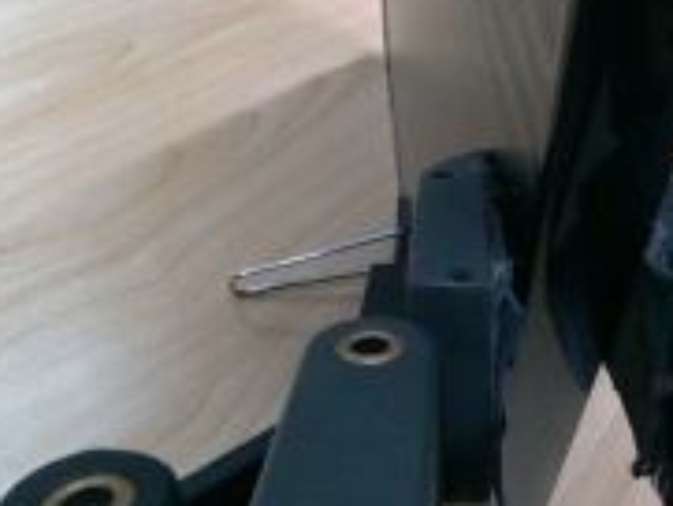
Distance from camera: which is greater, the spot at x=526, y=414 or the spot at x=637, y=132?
spot at x=526, y=414
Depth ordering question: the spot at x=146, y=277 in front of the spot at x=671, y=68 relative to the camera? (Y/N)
N
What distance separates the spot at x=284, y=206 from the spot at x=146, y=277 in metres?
0.067
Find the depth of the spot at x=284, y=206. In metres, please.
0.356
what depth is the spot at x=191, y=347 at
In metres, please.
0.308
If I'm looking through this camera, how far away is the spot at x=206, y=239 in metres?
0.337
